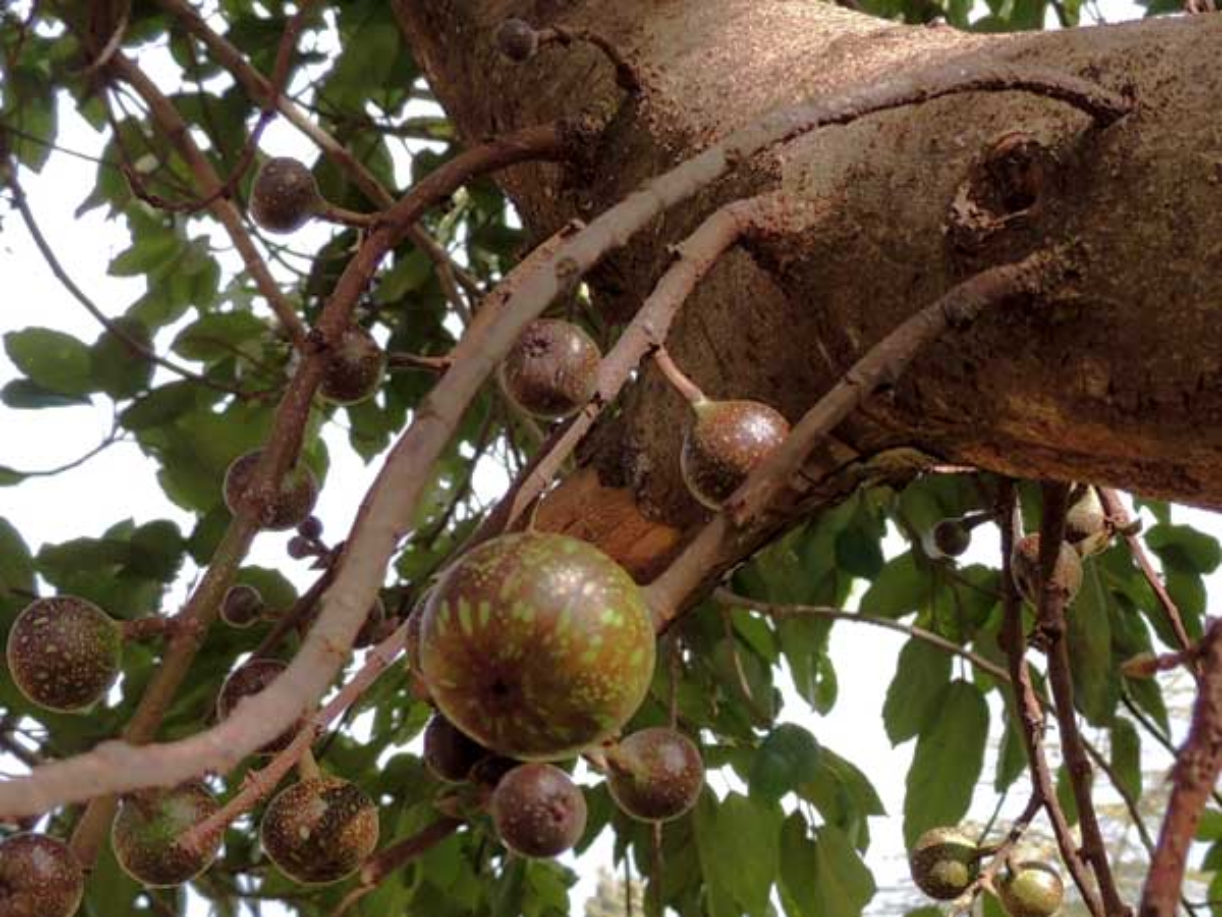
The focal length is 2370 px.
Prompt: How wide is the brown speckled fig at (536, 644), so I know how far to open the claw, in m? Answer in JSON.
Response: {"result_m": 0.045}

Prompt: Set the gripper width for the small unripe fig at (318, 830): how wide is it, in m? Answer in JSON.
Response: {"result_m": 0.026}

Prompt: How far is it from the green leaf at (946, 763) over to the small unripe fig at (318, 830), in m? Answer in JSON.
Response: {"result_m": 0.318}

